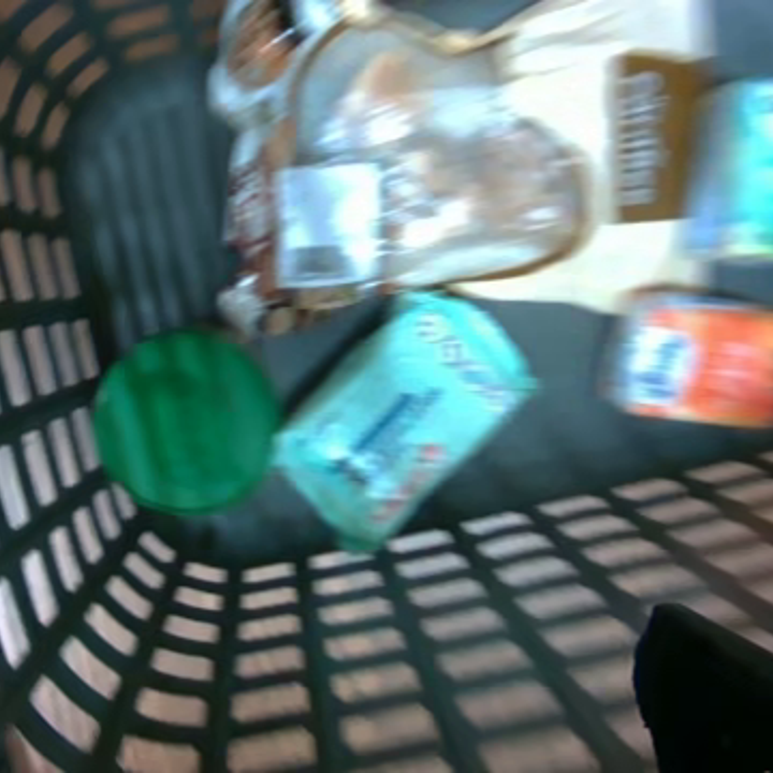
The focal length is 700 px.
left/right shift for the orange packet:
18.3 cm right
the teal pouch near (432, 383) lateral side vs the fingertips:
right
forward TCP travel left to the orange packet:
21.0 cm
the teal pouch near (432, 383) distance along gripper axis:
20.5 cm
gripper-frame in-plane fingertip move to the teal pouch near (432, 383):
5.9 cm right, then 6.0 cm down
